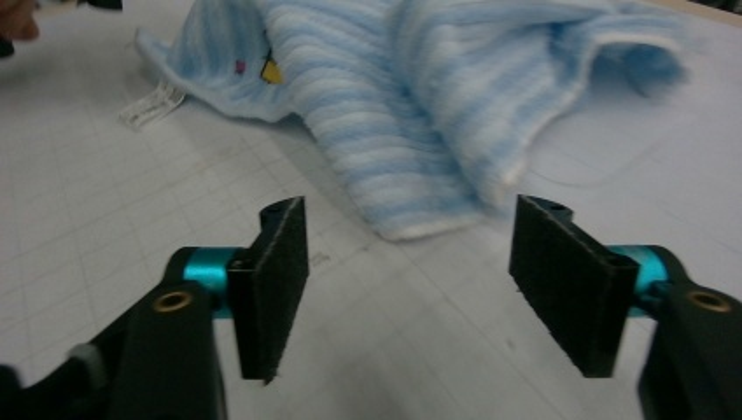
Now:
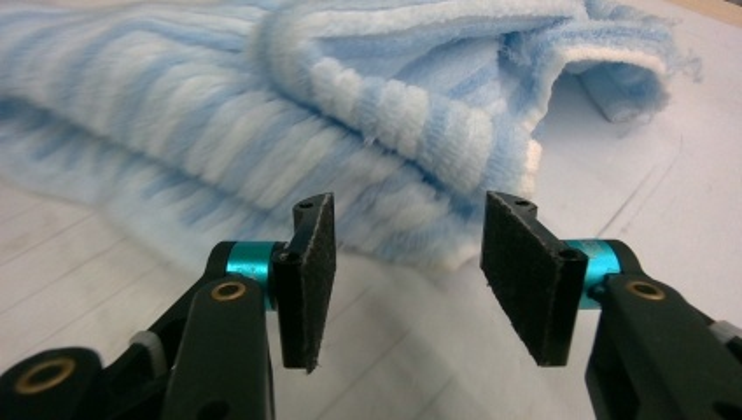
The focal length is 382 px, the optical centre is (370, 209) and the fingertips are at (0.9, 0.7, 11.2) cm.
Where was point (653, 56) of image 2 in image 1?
[669, 39]
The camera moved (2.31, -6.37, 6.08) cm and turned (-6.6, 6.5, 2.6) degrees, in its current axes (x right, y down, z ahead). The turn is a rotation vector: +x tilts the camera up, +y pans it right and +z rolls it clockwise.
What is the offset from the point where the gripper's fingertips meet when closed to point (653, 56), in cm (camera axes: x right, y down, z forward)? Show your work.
In image 1: (669, 39)
Lens distortion: small
With the camera's turn undone = (669, 39) rotated by (6.6, -6.5, -2.6) degrees = (611, -13)
Disparity in y = -13 - 56 = -69 px
Pixels from centre = -13 - 209 = -222 px
Depth = (focal length * move down - pixels from centre * move ahead) / disparity = (382 * (-6.37) - (-222) * 6.08) / (-69) = (-2433.34 - (-1349.76)) / (-69) = -1083.58 / (-69) = 15.7 cm
Right of the camera: about 11.8 cm
Down from the camera: about -6.4 cm
Offset = (right, down, depth) - fingertips = (11.8, -6.4, 15.7) - (0.9, 0.7, 11.2) = (10.9, -7.1, 4.5) cm
Between the fingers? no
